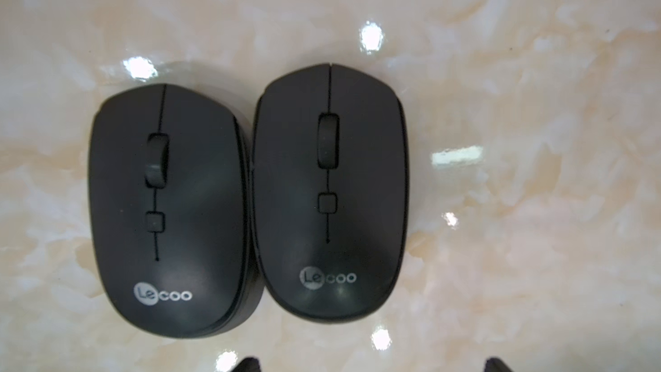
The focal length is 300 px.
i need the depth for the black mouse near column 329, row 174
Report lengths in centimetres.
10 centimetres
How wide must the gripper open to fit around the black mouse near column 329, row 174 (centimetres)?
6 centimetres
